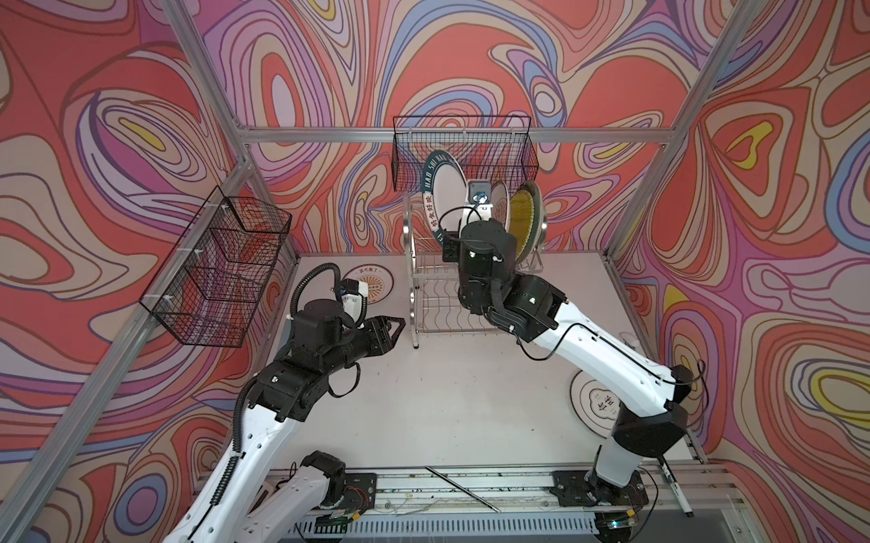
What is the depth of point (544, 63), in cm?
81.1
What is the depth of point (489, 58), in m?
0.805
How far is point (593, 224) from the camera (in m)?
1.185
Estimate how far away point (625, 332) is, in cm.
101.2
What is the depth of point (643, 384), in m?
0.423
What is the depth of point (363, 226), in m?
1.180
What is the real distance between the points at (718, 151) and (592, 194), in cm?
34.7
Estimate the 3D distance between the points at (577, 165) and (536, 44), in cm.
36.8
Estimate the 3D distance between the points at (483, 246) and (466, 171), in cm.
70.8
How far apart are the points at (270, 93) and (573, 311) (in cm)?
89.6
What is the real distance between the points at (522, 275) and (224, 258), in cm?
74.4
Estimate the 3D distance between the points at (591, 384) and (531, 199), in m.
0.537
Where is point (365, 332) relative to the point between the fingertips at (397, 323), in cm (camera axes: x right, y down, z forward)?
-4.5, 0.7, -9.1
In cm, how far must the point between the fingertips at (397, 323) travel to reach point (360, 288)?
11.6
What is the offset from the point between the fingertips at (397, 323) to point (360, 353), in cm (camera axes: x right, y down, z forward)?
-5.0, 4.1, -10.6
